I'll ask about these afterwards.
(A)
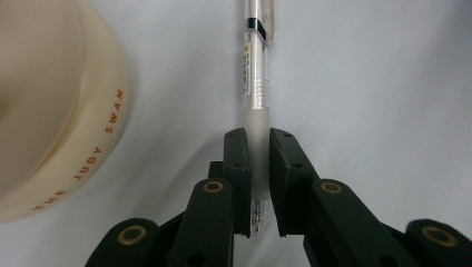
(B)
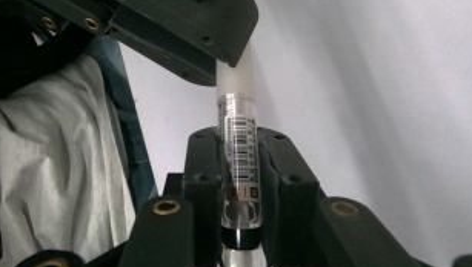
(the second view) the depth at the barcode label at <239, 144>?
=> about 3.5 inches
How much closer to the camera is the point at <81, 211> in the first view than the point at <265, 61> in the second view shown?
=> 2.4 inches
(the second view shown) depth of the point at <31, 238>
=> about 12.4 inches
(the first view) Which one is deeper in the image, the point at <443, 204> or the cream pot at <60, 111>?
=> the point at <443, 204>
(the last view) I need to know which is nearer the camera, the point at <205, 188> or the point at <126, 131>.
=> the point at <205, 188>
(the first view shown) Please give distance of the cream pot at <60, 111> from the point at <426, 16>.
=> about 6.4 inches
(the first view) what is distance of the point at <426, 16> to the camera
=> about 4.7 inches
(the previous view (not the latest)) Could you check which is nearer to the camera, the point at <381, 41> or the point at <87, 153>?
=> the point at <87, 153>
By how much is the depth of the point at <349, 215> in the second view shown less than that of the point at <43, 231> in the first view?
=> 1.6 inches
